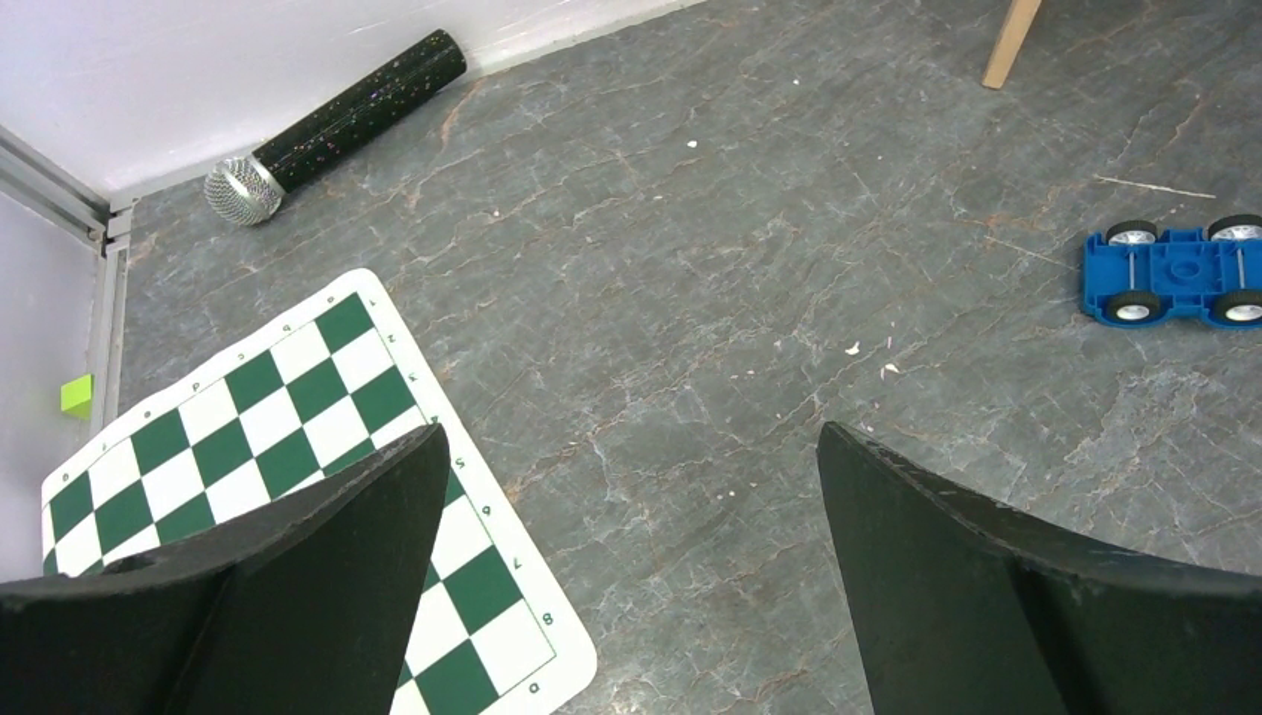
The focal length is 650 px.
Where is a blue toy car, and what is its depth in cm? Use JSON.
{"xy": [1171, 274], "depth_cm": 36.3}
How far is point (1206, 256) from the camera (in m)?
0.365
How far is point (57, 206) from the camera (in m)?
0.550
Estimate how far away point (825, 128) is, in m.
0.478
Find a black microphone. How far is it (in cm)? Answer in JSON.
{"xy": [252, 179], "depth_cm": 48.4}
